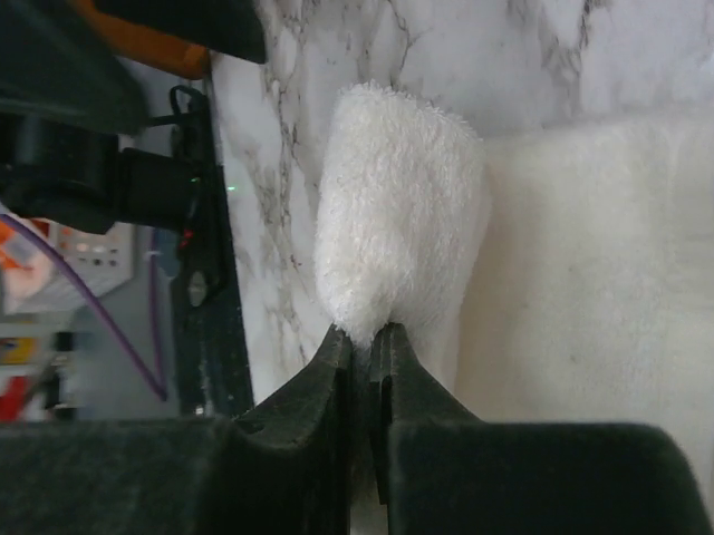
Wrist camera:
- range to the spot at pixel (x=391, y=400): 85 millimetres
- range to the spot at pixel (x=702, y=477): 137 millimetres
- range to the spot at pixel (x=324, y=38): 319 millimetres
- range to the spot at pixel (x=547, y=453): 31 millimetres
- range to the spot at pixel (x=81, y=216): 374 millimetres
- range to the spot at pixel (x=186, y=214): 426 millimetres
